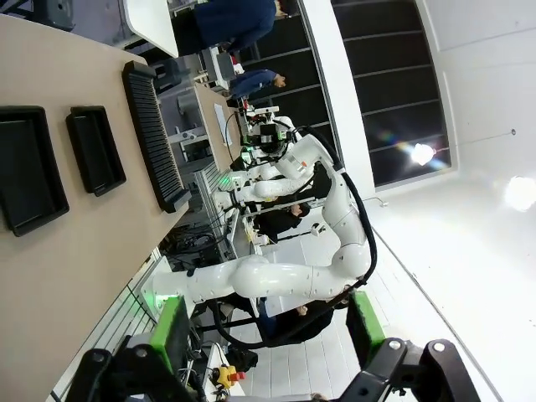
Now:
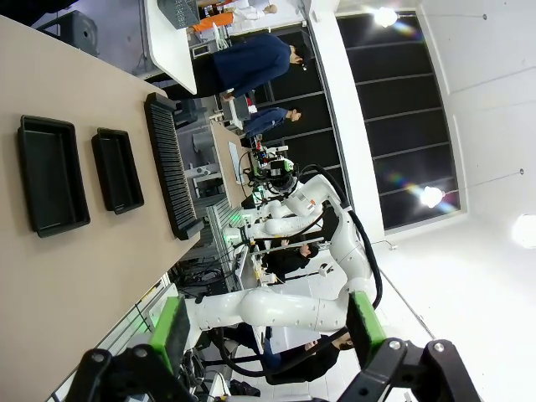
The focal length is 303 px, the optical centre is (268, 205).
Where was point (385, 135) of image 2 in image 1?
[375, 91]
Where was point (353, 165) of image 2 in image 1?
[342, 122]
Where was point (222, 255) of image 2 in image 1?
[213, 220]
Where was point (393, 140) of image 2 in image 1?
[382, 96]
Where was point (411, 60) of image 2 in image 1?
[400, 18]
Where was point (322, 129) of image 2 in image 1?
[310, 85]
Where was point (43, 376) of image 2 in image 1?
[38, 380]
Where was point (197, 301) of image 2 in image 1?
[189, 274]
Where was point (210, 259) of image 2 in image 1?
[201, 223]
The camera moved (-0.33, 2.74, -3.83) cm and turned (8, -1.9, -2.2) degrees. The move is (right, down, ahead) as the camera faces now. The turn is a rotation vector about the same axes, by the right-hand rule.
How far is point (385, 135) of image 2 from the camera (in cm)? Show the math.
In image 1: (375, 91)
Lens distortion: too large to triangulate
Depth by eye: about 559.9 cm
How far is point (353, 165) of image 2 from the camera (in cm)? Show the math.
In image 1: (342, 122)
Lens distortion: small
With the camera's turn undone = (342, 122) rotated by (-8, 1.9, 2.2) degrees = (353, 169)
Parallax in y = 169 - 165 = 4 px, too small to triangulate
Depth by eye: about 566.2 cm
